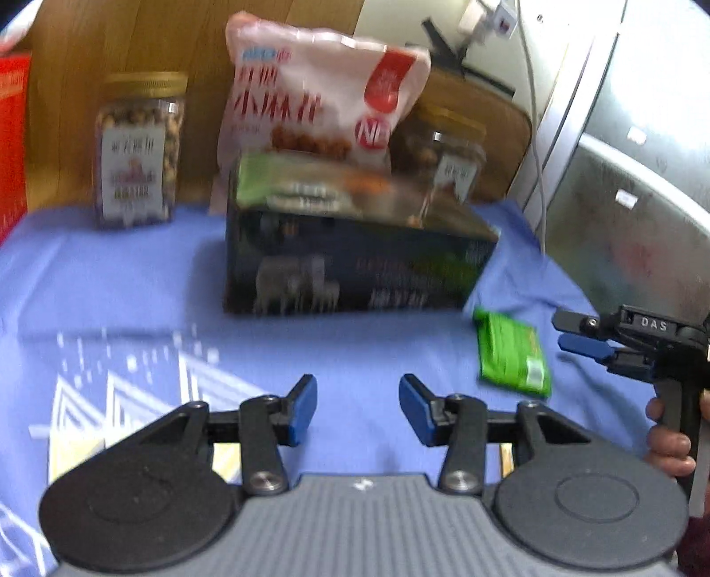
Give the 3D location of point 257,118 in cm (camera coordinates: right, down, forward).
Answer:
(-11.0, -19.2, 28.7)

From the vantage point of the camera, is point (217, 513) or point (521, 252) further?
point (521, 252)

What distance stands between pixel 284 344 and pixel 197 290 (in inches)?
3.27

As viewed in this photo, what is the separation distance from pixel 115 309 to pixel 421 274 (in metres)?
0.22

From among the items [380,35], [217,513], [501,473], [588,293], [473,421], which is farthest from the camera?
[588,293]

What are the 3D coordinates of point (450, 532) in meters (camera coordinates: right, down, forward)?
(0.015, 0.039, 0.046)

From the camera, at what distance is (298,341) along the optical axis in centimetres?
20.9

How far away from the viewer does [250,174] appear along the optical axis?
0.21 metres

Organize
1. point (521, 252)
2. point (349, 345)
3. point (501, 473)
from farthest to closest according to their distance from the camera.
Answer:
point (521, 252) > point (349, 345) > point (501, 473)

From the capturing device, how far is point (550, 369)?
0.875 ft

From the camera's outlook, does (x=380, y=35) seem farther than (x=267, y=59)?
Yes

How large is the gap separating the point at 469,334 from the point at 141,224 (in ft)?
1.09

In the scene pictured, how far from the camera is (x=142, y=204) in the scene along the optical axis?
25.9 cm

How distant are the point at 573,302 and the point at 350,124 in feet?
1.23

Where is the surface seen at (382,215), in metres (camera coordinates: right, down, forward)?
(0.012, -0.057, 0.205)

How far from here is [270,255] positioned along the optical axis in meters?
0.19

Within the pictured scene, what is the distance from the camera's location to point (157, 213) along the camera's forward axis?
277 millimetres

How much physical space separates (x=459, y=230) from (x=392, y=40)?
12.43 inches

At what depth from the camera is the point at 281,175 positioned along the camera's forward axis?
8.73 inches

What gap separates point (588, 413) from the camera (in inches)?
9.17

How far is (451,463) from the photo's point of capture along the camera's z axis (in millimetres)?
66

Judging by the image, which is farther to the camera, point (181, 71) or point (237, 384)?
point (181, 71)

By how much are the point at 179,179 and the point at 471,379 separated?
381mm
